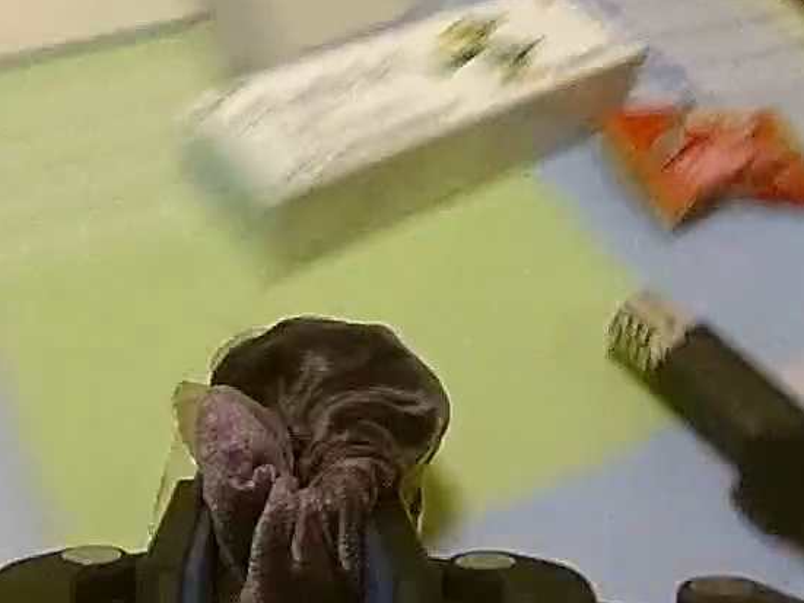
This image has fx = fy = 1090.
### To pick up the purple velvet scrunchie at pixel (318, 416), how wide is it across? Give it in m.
Approximately 0.028 m.

